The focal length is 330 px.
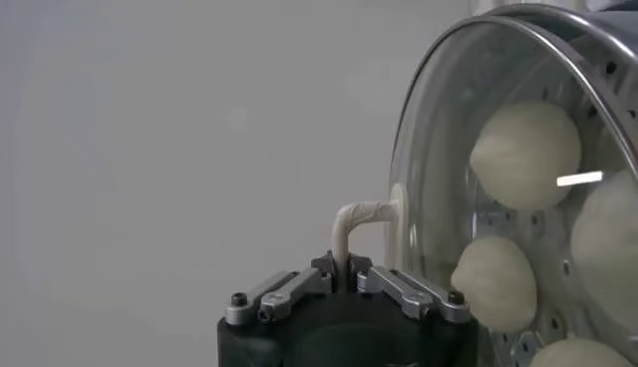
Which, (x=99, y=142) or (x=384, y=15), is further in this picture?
(x=384, y=15)

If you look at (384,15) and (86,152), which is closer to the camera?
(86,152)

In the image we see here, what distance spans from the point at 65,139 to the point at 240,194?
0.281m

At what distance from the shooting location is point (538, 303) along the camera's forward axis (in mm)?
247

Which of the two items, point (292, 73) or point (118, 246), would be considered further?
point (292, 73)

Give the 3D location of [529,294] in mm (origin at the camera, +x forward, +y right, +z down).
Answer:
(245, 158, 83)

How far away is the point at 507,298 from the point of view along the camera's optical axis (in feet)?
0.806

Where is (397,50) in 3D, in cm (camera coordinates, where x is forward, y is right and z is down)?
(58.1, 13.6, -23.9)

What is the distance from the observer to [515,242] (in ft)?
0.888

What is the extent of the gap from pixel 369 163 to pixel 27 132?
53.1 cm

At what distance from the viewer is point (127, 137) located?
512 mm

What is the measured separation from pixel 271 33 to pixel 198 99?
0.566 ft

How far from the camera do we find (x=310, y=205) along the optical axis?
52.6 centimetres

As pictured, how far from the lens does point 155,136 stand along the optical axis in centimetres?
51.9

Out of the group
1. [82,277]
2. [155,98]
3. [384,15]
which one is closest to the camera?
[82,277]

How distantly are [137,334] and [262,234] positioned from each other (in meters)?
0.228

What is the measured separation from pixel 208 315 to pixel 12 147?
388 millimetres

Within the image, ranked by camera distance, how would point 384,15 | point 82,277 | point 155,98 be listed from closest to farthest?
point 82,277
point 155,98
point 384,15

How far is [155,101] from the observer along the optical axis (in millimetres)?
528

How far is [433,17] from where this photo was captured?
1.956 feet

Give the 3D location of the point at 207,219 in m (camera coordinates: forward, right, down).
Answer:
(0.508, -0.175, 0.054)

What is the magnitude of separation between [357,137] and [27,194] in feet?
1.672

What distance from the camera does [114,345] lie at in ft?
1.531
